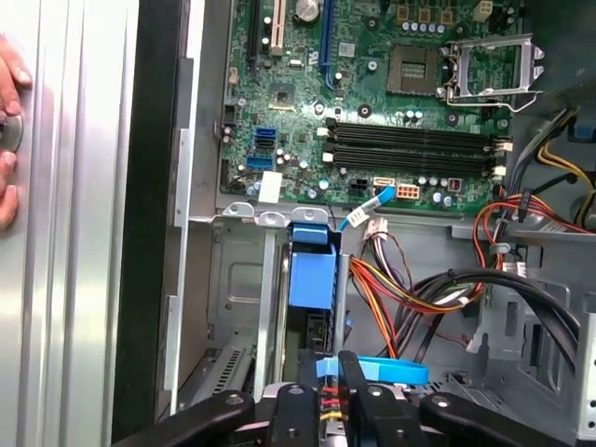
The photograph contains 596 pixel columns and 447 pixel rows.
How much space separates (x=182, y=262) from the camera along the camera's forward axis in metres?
0.169

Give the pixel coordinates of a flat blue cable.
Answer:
(386, 372)

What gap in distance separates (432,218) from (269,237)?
0.196 m

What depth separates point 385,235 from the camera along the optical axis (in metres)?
0.311

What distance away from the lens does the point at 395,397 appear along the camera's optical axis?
0.352ft

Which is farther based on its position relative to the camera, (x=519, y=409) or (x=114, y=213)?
(x=114, y=213)

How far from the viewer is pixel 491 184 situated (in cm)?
31.5

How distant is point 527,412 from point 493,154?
200mm

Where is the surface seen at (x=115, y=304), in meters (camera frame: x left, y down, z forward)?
(0.170, 0.070, 0.341)

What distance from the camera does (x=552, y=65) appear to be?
275mm

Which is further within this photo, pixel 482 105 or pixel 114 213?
pixel 114 213

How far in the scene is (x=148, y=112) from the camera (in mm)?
161

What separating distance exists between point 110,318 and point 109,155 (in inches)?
5.93

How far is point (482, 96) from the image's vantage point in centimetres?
30.1

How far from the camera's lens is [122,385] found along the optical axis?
0.163 metres

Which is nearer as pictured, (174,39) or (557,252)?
(174,39)

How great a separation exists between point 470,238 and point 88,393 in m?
0.380

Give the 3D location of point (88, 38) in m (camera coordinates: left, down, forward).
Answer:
(0.192, -0.174, 0.333)
